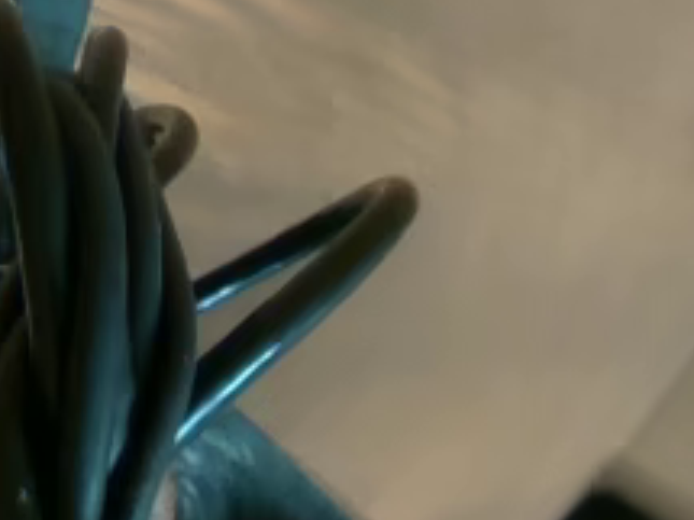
- Range to point (640, 37) (centimetres)?
= 47.6
- Range to point (614, 159) (centimetres)?
= 53.5
- Range to point (266, 515) (centimetres)?
= 27.0
- Range to point (20, 398) (centimetres)?
= 8.5
- Range to point (46, 292) (centimetres)?
= 8.6
- Range to point (602, 253) (centimetres)?
= 59.6
